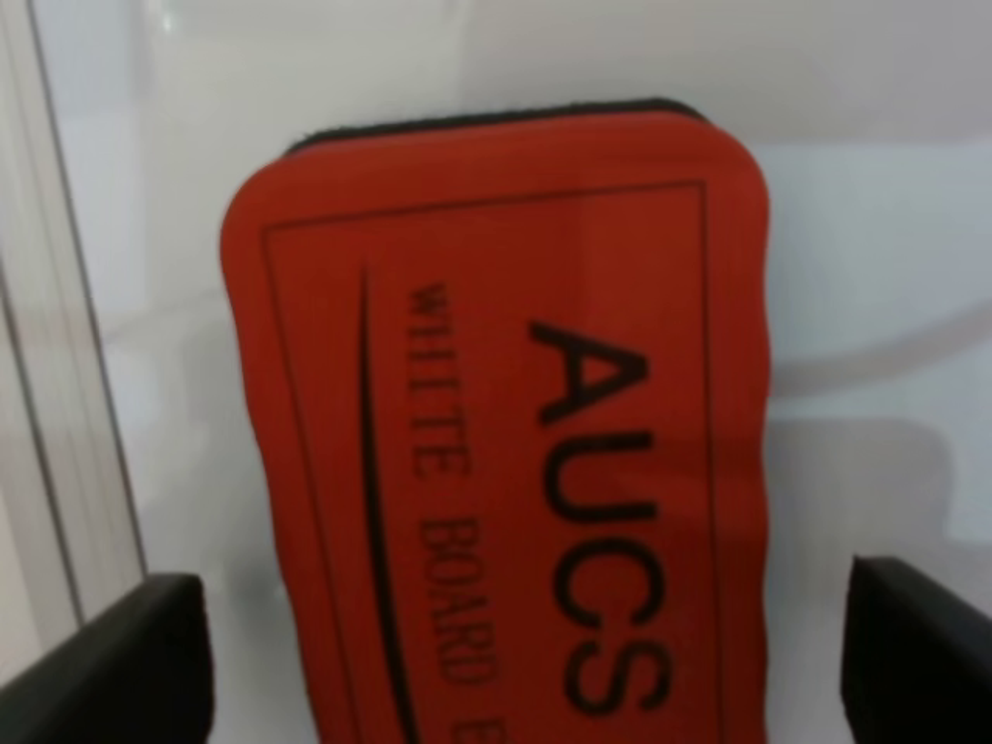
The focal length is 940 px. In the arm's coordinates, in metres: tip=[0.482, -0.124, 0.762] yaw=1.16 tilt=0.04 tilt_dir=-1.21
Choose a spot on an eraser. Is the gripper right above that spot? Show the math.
Eraser: pixel (496, 420)
Where the gripper would land: (519, 609)
Error right in the image ≈ -0.003 m
Error up in the image ≈ 0.028 m
Image right, in the arm's axes = (cos(yaw), sin(yaw)) = (cos(1.16), sin(1.16)) = (0.399, 0.917)
Image up, in the arm's axes = (-sin(yaw), cos(yaw)) = (-0.917, 0.399)
Move = error right * image right + error up * image up = -0.003 * (0.399, 0.917) + 0.028 * (-0.917, 0.399) = (-0.027, 0.008) m
New position = tip + move = (0.482, -0.124) + (-0.027, 0.008) = (0.455, -0.116) m
Length of the move = sqrt((-0.027)^2 + 0.008^2) = 0.028 m
Lined up (within 0.02 m)? 0.028 >= 0.02, so no
